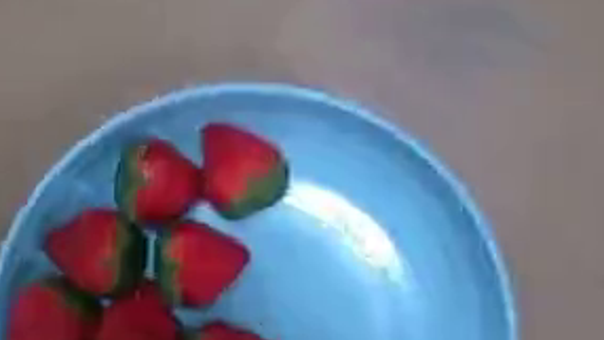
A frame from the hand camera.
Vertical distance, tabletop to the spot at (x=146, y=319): 0.025 metres.
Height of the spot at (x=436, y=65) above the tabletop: 0.000 metres.
